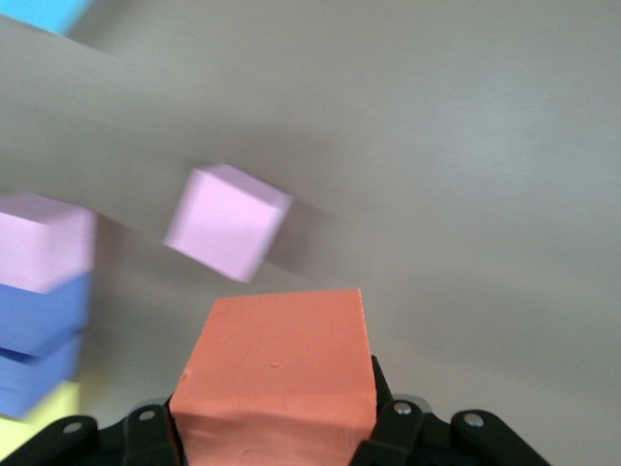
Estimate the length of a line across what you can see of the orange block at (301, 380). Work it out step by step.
Real size ≈ 6.0 cm
Opposite edges: (177, 387), (372, 376)
Apparent size = √((372 - 177)² + (387 - 376)²) = 195 px
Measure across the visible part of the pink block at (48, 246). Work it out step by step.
Real size ≈ 8.2 cm
Opposite edges: (48, 198), (48, 291)
Apparent size = 291 - 198 = 93 px
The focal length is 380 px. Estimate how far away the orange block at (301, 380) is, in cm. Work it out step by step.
Depth = focal length · real size / apparent size = 380 · 6.0 / 195 = 11.7 cm
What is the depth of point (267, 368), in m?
0.116
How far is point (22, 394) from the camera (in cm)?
32.8
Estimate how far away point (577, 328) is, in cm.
32.7
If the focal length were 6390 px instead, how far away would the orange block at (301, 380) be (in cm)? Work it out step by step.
Depth = focal length · real size / apparent size = 6390 · 6.0 / 195 = 196.6 cm
